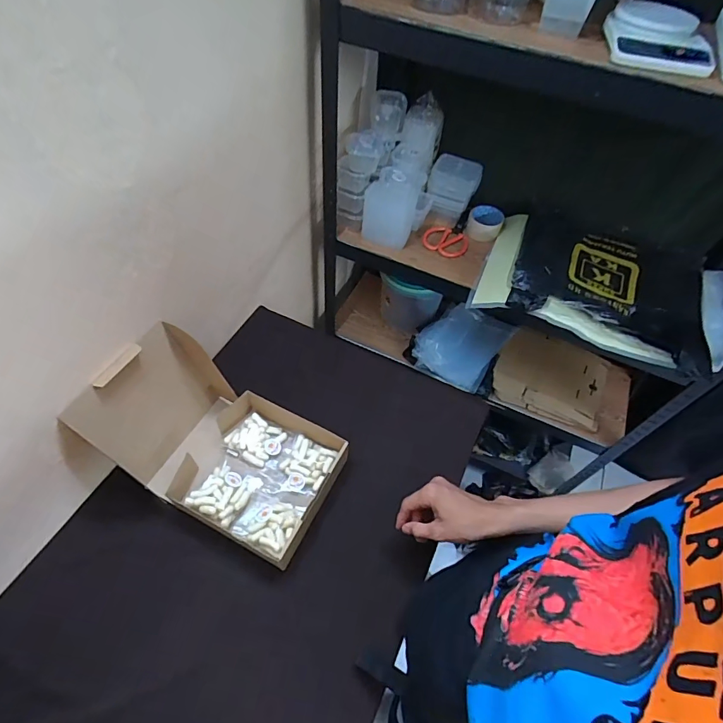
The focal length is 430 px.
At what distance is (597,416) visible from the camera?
3.907ft

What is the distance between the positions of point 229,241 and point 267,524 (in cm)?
55.3

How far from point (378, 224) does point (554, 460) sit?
1.01 m

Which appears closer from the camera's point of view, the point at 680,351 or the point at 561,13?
the point at 561,13

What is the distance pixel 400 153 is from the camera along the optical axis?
0.95m

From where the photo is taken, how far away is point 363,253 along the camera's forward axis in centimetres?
102.4

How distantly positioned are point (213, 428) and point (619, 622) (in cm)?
67.4

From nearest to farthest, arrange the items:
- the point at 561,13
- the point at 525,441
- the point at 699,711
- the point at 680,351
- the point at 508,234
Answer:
the point at 699,711 → the point at 561,13 → the point at 680,351 → the point at 508,234 → the point at 525,441

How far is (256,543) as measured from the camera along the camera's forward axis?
66.2cm

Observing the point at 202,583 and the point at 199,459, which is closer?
the point at 202,583

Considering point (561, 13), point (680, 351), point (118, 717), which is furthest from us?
point (680, 351)

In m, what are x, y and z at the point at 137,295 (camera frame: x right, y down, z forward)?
(-0.328, -0.096, 0.622)

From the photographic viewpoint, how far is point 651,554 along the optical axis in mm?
312

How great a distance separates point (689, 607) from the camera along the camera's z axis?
0.805ft

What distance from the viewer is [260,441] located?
0.77 metres

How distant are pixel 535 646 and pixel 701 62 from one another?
72.9cm

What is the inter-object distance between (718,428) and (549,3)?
1200mm

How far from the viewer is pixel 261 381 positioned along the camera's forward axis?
768 millimetres

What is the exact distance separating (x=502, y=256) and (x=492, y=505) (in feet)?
2.07

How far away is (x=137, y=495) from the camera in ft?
2.33

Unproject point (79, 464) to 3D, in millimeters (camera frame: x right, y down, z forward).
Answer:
(-436, 159, 659)

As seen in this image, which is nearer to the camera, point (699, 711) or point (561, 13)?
point (699, 711)

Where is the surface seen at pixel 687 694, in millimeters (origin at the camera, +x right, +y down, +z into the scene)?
(158, 161, 206)
